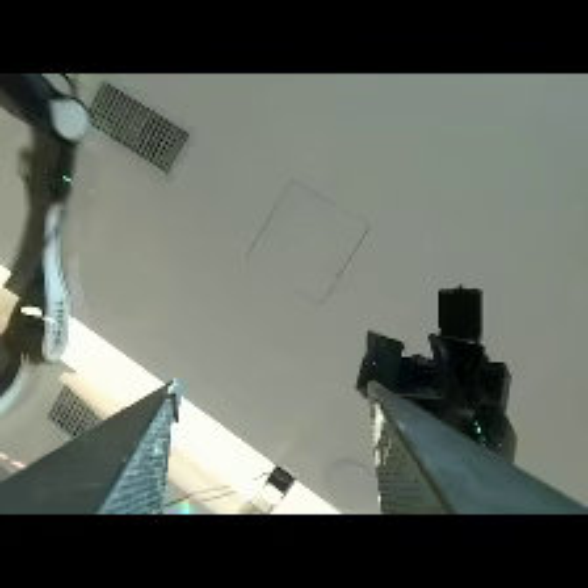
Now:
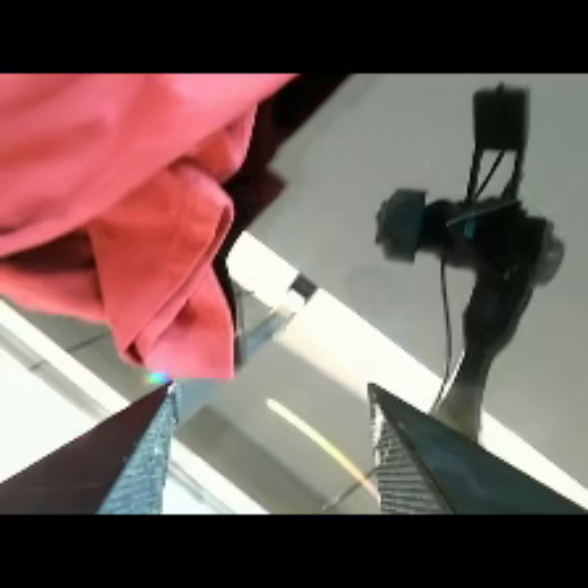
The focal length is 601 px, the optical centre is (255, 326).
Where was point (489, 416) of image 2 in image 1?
out of view
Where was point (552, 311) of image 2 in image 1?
hidden
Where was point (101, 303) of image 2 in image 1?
hidden
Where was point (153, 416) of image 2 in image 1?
on the gripper
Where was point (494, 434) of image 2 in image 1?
out of view
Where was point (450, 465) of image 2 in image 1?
on the gripper
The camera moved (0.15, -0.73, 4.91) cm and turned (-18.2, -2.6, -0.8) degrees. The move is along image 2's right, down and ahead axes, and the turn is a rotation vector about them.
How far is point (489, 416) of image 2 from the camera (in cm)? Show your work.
Match in image 1: out of view, so can't triangulate
Estimated depth ≈ 29.2 cm
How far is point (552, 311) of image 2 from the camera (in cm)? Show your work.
Match in image 1: hidden, so can't triangulate
Estimated depth ≈ 26.4 cm
